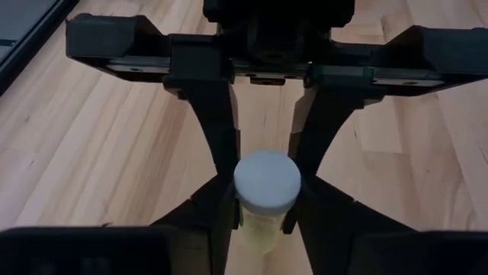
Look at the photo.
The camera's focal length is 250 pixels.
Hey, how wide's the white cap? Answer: 0.025 meters
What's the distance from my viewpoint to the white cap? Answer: 0.097 meters
